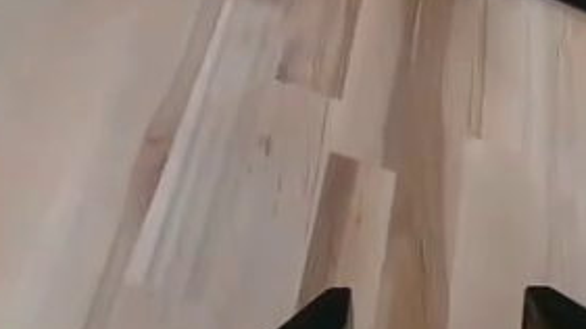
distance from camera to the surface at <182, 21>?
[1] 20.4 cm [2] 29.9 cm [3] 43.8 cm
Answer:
3
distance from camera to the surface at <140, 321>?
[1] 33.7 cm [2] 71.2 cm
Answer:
1
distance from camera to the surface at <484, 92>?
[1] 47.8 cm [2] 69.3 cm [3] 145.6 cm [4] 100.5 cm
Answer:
1
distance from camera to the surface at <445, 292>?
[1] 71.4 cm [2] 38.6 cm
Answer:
2
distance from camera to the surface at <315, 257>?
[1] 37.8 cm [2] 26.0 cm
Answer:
1
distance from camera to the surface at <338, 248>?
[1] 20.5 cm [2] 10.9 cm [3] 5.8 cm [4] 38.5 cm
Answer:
4
